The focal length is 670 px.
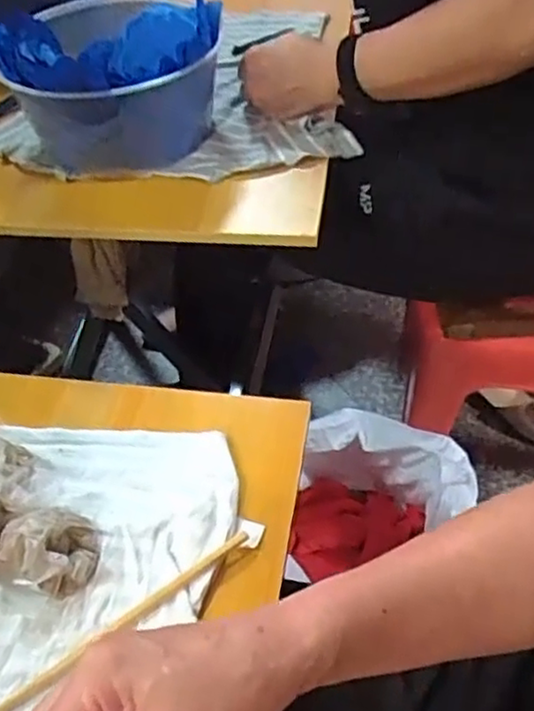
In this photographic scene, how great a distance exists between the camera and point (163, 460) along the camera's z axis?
50.0 cm

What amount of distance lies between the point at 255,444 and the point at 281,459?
0.03 metres

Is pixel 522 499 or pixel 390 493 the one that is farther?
pixel 390 493

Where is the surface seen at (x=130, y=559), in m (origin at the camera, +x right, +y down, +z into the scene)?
(-0.094, 0.140, 0.452)

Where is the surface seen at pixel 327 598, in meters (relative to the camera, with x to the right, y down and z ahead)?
(0.028, 0.112, 0.306)

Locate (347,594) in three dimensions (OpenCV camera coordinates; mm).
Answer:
(37, 111, 307)

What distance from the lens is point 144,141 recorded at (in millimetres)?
680

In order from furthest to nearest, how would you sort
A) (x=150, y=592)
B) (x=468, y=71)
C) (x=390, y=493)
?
(x=390, y=493) → (x=468, y=71) → (x=150, y=592)

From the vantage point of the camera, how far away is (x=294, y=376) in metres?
1.27

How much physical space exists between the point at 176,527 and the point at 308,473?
494mm

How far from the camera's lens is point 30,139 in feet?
2.45

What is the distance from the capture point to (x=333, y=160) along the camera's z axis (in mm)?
692

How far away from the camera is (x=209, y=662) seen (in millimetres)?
266

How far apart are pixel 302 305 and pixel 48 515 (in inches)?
32.81

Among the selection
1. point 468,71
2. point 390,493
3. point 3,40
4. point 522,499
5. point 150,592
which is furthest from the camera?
point 390,493

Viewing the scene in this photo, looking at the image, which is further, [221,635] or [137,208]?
[137,208]

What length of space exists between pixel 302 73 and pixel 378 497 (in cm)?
58.5

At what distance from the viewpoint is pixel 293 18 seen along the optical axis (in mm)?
903

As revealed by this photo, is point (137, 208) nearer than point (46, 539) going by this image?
No

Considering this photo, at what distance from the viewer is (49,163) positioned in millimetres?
718

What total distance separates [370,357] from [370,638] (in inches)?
37.94

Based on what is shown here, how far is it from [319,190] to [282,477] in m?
0.31

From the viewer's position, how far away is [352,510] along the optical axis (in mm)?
888
